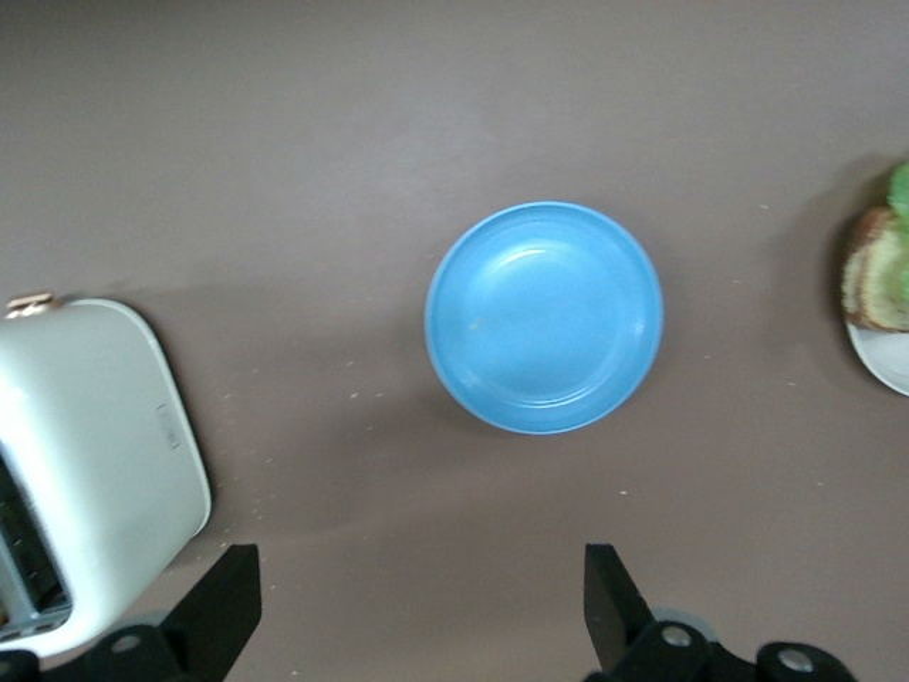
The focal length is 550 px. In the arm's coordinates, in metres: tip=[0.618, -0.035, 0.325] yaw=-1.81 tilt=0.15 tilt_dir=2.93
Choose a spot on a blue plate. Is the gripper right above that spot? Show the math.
Blue plate: pixel (544, 304)
Going straight down, the gripper lands at: (445, 333)
Offset right in the image ≈ 0.086 m
Offset up in the image ≈ 0.022 m
Image right, in the arm's axes = (cos(yaw), sin(yaw)) = (cos(-1.81), sin(-1.81)) = (-0.237, -0.972)
Image up, in the arm's axes = (-sin(yaw), cos(yaw)) = (0.972, -0.237)
Move = offset right * image right + offset up * image up = 0.086 * (-0.237, -0.972) + 0.022 * (0.972, -0.237) = (0.001, -0.089) m
New position = tip + move = (0.618, -0.035) + (0.001, -0.089) = (0.619, -0.124) m
Distance to move = sqrt(0.001^2 + (-0.089)^2) = 0.089 m
Lined up (within 0.02 m)? 0.089 >= 0.02, so no
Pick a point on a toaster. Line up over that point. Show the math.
Toaster: pixel (105, 496)
Going straight down, the gripper lands at: (445, 333)
Offset right in the image ≈ -0.226 m
Offset up in the image ≈ -0.081 m
Image right, in the arm's axes = (cos(yaw), sin(yaw)) = (cos(-1.81), sin(-1.81)) = (-0.237, -0.972)
Image up, in the arm's axes = (-sin(yaw), cos(yaw)) = (0.972, -0.237)
Move = offset right * image right + offset up * image up = -0.226 * (-0.237, -0.972) + (-0.081) * (0.972, -0.237) = (-0.025, 0.239) m
New position = tip + move = (0.618, -0.035) + (-0.025, 0.239) = (0.593, 0.204) m
Distance to move = sqrt((-0.025)^2 + 0.239^2) = 0.240 m
Lined up to begin with (within 0.02 m)? 0.240 >= 0.02, so no
